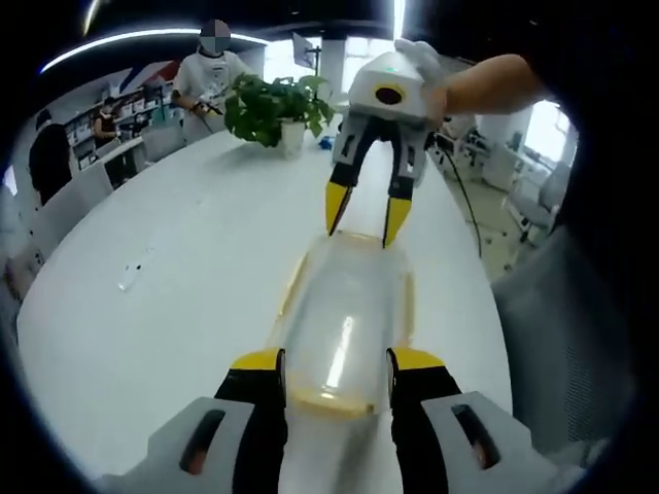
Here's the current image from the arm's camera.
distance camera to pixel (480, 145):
2685 millimeters
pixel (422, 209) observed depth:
455 millimeters
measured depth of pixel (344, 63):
3314 millimeters
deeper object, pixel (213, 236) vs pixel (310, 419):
pixel (213, 236)
